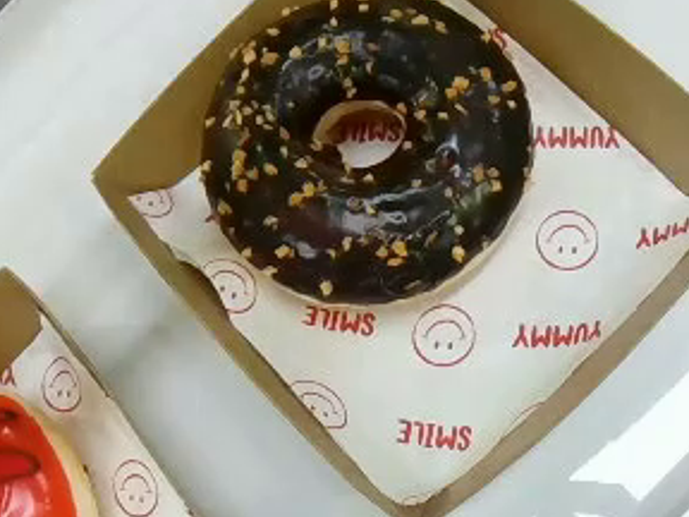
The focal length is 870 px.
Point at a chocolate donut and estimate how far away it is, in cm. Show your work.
Pixel: (348, 235)
Endpoints: (204, 146), (529, 146)
Size in pixels = 529 - 204 = 325 px
Actual size ≈ 8.6 cm
Depth = focal length · actual size / size in pixels = 870 · 8.6 / 325 = 23.0 cm
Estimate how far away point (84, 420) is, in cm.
26.2
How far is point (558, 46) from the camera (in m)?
0.230
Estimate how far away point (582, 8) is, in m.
0.216
